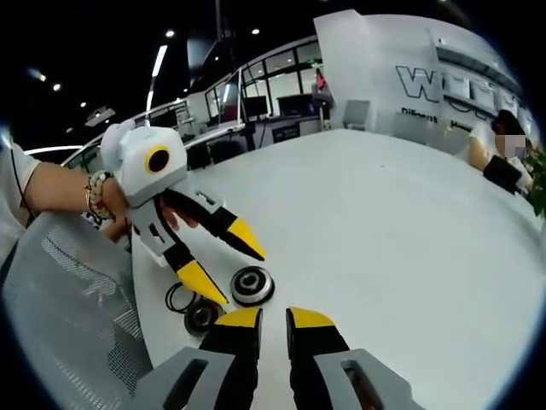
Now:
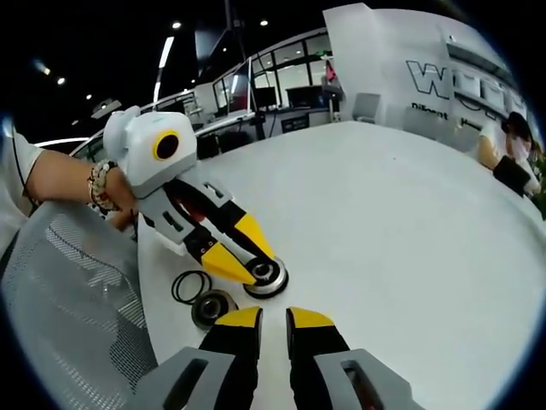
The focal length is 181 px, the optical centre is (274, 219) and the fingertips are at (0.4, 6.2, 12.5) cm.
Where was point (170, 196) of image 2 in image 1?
[158, 208]
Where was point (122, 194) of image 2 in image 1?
[117, 203]
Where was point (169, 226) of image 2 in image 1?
[153, 239]
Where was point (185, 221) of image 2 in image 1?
[167, 235]
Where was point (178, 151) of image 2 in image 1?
[169, 165]
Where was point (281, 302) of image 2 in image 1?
[270, 308]
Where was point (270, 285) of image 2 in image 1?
[257, 294]
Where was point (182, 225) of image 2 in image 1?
[164, 239]
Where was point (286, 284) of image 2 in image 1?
[272, 292]
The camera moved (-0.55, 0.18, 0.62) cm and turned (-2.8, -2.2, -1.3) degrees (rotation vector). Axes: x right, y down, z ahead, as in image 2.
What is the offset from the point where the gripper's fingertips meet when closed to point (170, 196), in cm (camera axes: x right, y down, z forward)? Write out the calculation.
Match in image 1: (158, 208)
Lens distortion: too large to triangulate
Depth by eye ≈ 15.0 cm
Right of the camera ≈ -9.9 cm
Down from the camera ≈ -2.1 cm
From the fingertips = (right, down, depth) − fingertips = (-9.9, -2.1, 15.0) − (0.4, 6.2, 12.5) = (-10.3, -8.3, 2.5) cm
Between the fingers? no
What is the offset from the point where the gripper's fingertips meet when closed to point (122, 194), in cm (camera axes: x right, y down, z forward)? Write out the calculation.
Match in image 1: (117, 203)
Lens distortion: too large to triangulate
Depth by eye ≈ 13.2 cm
Right of the camera ≈ -15.2 cm
Down from the camera ≈ -2.5 cm
From the fingertips = (right, down, depth) − fingertips = (-15.2, -2.5, 13.2) − (0.4, 6.2, 12.5) = (-15.6, -8.7, 0.7) cm
Between the fingers? no
